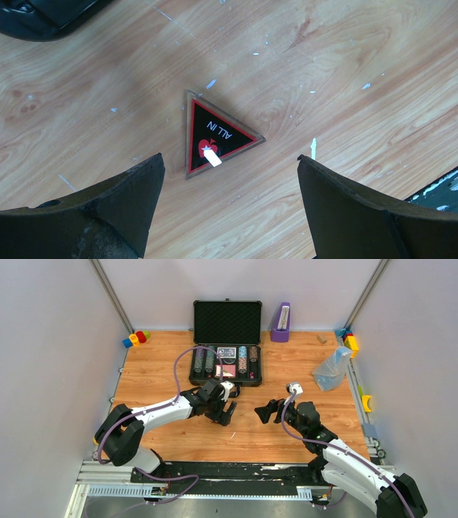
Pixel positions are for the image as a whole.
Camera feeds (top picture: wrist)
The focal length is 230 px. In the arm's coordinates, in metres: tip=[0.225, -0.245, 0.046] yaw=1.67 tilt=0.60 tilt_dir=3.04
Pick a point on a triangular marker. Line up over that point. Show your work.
Triangular marker: at (216, 135)
Going straight down, the gripper lands at: (225, 142)
Offset right in the picture: about -0.006 m
Offset up in the picture: about 0.006 m
Picture right, in the arm's axes = (cos(yaw), sin(yaw)) = (cos(1.67), sin(1.67)) = (-0.099, 0.995)
Picture up, in the arm's axes = (-sin(yaw), cos(yaw)) = (-0.995, -0.099)
Move = offset right * picture right + offset up * picture up = -0.006 * (-0.099, 0.995) + 0.006 * (-0.995, -0.099) = (-0.005, -0.007) m
New position = tip + move = (0.225, -0.245) + (-0.005, -0.007) = (0.220, -0.252) m
Length of the move = sqrt((-0.005)^2 + (-0.007)^2) = 0.009 m
Already lined up (within 0.02 m)? 0.009 < 0.02, so yes
